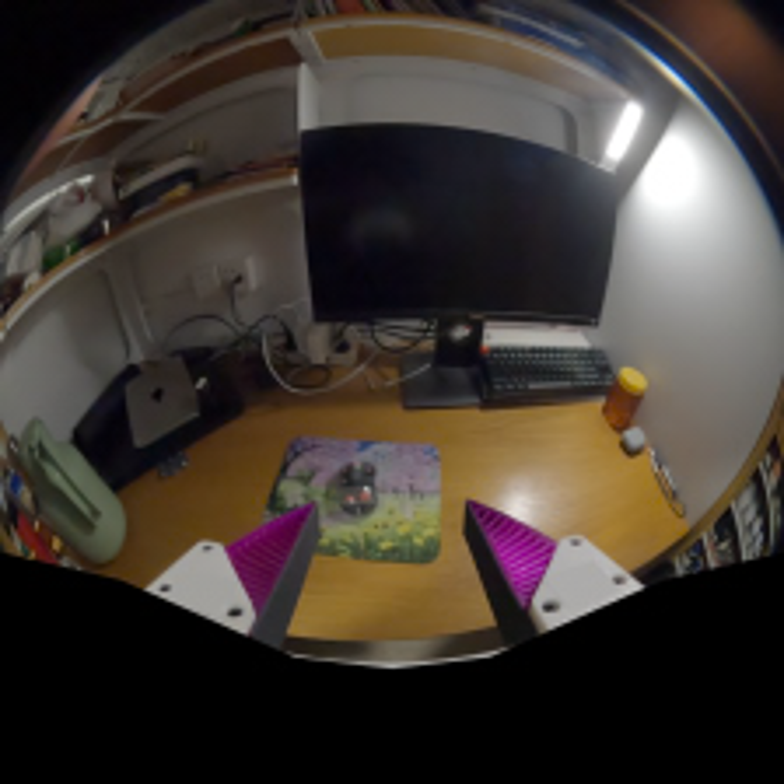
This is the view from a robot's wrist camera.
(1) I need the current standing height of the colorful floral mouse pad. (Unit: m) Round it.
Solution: 0.04
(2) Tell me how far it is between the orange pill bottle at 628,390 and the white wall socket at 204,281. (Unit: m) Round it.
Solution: 1.02
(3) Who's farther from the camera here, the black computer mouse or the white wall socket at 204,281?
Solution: white wall socket
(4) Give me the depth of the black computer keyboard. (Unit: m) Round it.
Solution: 0.59
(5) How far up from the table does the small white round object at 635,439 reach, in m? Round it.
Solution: 0.03
